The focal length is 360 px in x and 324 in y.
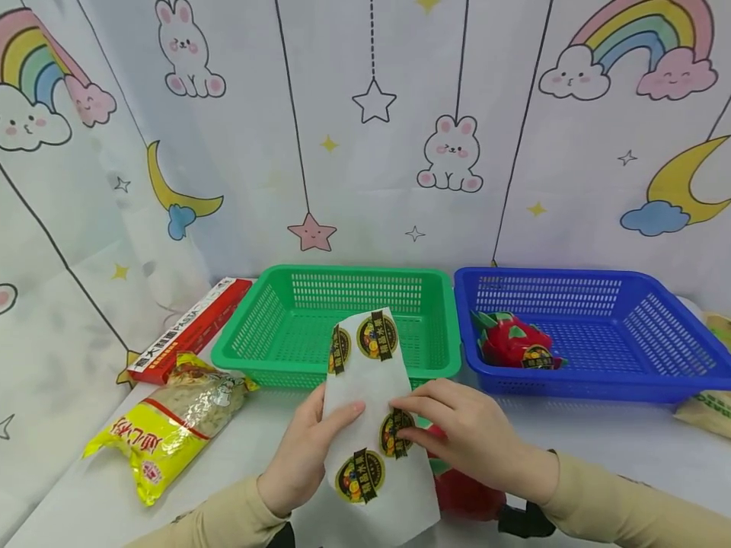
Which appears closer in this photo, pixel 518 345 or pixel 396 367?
pixel 396 367

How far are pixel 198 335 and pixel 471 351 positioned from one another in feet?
1.513

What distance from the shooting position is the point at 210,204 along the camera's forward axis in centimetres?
73.9

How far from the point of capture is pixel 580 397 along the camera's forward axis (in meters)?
0.540

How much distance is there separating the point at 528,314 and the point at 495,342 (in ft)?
0.615

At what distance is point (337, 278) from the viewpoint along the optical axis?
26.69 inches

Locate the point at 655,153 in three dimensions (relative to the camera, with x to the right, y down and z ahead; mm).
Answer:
(466, -216, 563)

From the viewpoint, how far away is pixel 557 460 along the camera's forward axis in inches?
11.97

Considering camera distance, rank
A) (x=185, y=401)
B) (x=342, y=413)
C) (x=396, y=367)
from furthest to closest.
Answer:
1. (x=185, y=401)
2. (x=396, y=367)
3. (x=342, y=413)

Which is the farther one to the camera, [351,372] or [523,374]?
[523,374]

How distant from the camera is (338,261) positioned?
785 millimetres

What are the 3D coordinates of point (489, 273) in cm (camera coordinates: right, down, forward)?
(23.8, -0.1, 67.6)

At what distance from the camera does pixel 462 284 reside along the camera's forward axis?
61.9cm

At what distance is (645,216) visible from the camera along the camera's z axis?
2.057ft

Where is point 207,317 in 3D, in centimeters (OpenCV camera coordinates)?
(-29.1, 9.0, 67.1)

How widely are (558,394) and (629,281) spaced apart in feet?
0.894

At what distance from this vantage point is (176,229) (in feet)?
2.280

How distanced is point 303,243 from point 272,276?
0.423 ft

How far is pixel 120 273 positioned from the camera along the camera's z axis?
1.783 feet

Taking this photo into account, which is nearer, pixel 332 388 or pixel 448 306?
pixel 332 388

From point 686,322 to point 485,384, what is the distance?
0.319m

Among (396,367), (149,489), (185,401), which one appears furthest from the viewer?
(185,401)

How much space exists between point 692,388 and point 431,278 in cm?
41.3
